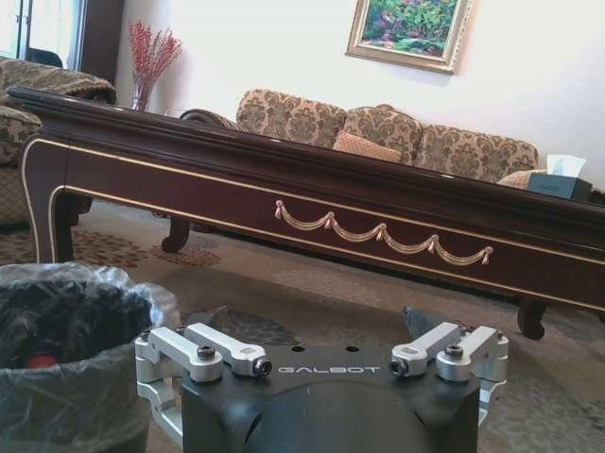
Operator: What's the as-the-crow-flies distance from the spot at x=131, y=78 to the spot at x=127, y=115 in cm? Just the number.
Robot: 263
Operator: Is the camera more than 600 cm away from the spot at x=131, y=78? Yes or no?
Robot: no
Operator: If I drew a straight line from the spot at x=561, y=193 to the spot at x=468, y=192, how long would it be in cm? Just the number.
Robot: 51
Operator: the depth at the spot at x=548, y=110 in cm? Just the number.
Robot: 264
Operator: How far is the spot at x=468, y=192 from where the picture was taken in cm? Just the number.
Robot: 72
